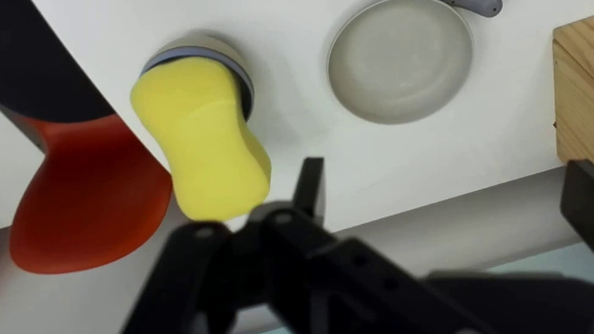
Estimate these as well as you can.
Sweeping sideways from the photo's centre, which direction gets you to the yellow sponge before you hit the edge, right or left?
Answer:
left
To push the yellow sponge off the farther of the photo's left and right edges, which side of it do I poke, right or left?
Answer:
left
